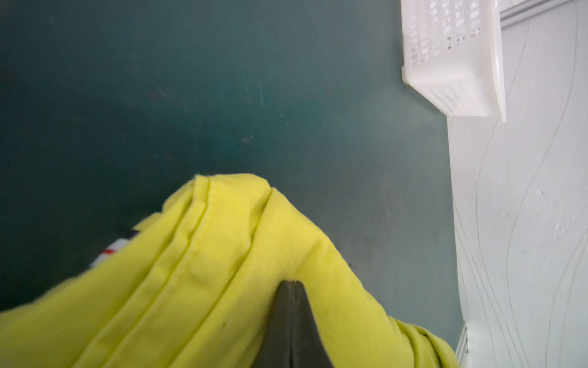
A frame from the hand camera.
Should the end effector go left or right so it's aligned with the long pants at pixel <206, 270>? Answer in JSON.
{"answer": "left"}
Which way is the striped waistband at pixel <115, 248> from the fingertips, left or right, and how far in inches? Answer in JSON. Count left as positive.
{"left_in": 2.4}
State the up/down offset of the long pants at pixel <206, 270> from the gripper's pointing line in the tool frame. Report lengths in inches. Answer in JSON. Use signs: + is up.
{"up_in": 0.9}
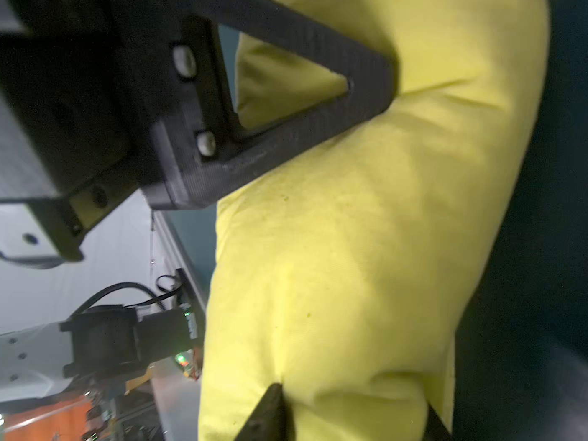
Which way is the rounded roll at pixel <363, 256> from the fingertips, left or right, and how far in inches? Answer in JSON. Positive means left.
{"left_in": -0.3}
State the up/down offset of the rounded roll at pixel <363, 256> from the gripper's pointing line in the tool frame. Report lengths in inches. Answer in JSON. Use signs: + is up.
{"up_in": 1.9}
